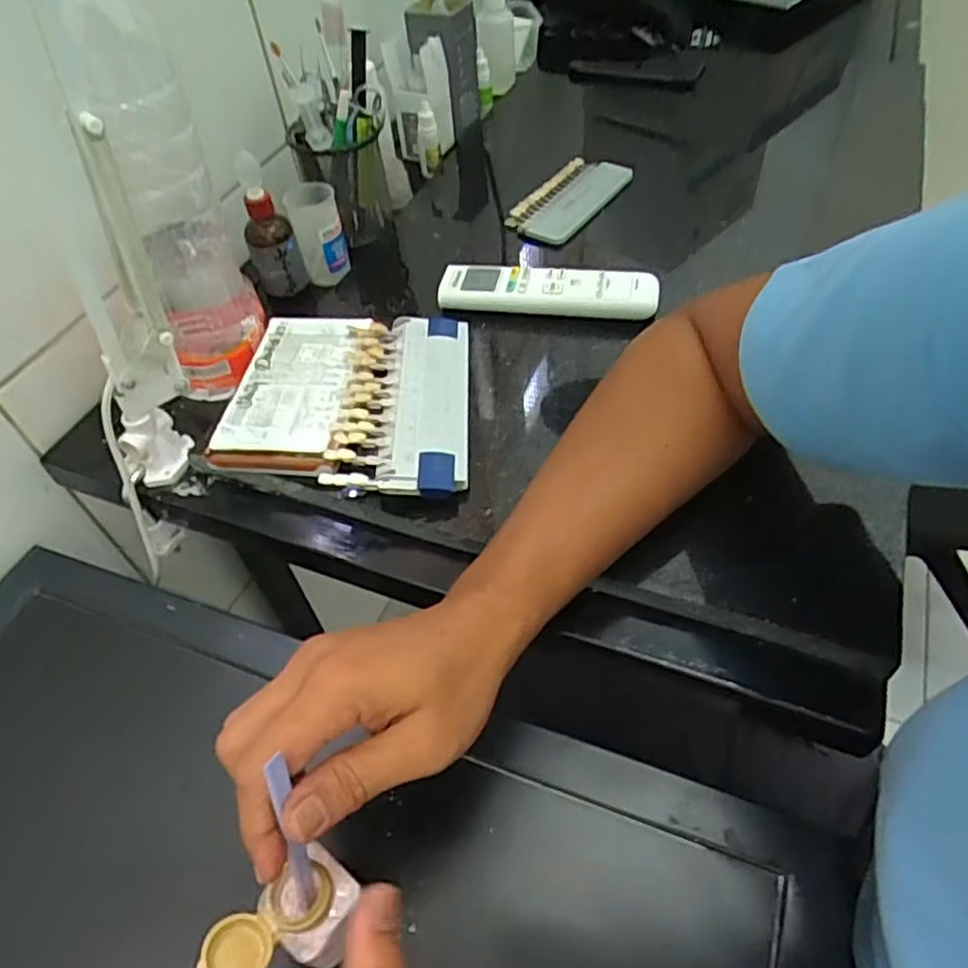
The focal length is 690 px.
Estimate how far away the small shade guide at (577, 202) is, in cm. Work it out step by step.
Edge pixels: (524, 238), (612, 163)
Real size ≈ 11.5 cm
Size in the image = √((612 − 524)² + (238 − 163)²) = 116 px
Depth = focal length × real size / size in the image = 690 × 11.5 / 116 = 68.4 cm
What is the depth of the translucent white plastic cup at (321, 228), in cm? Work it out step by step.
Edge pixels: (304, 182), (334, 286)
Real size ≈ 10.1 cm
Size in the image = √((334 − 304)² + (286 − 182)²) = 108 px
Depth = focal length × real size / size in the image = 690 × 10.1 / 108 = 64.5 cm
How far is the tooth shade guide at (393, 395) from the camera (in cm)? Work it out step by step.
Edge pixels: (398, 318), (398, 496)
Real size ≈ 12.8 cm
Size in the image = 496 − 318 = 178 px
Depth = focal length × real size / size in the image = 690 × 12.8 / 178 = 49.6 cm
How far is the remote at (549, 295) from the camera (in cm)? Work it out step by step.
Edge pixels: (438, 289), (660, 297)
Real size ≈ 18.4 cm
Size in the image = √((660 − 438)² + (297 − 289)²) = 222 px
Depth = focal length × real size / size in the image = 690 × 18.4 / 222 = 57.2 cm
